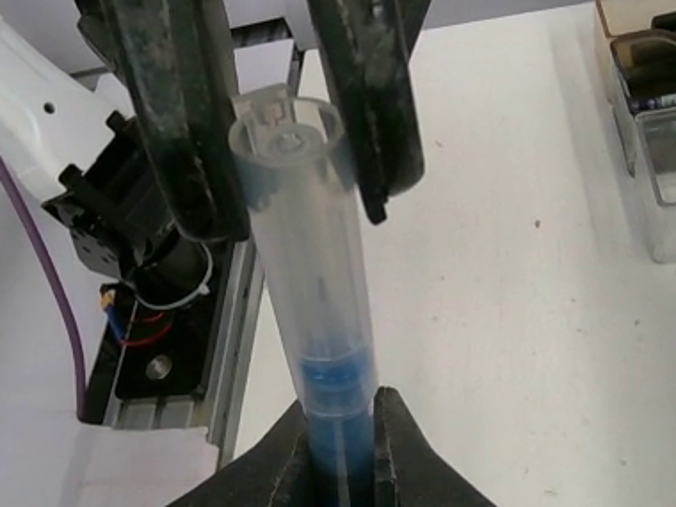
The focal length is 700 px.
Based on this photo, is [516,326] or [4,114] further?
[516,326]

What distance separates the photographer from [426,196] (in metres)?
0.55

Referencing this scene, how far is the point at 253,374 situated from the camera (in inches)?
19.43

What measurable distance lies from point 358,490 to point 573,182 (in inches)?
17.80

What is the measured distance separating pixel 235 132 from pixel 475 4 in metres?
0.69

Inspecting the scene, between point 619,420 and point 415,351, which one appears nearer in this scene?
point 619,420

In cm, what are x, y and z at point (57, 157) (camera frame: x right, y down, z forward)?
(-16.2, -5.5, 42.2)

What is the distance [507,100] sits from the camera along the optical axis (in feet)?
1.93

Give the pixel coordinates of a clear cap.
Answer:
[306,242]

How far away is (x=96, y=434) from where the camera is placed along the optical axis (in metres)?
0.50

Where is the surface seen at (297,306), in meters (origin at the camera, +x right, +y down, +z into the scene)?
(-0.004, 0.006, 0.079)

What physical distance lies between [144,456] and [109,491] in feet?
0.11

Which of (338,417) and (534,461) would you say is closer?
(338,417)

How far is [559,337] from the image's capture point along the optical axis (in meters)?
0.44

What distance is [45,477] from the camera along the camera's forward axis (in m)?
0.49

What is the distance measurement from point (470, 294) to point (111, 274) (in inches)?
9.69

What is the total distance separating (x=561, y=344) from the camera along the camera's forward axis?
437mm

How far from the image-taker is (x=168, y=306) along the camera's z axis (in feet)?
1.71
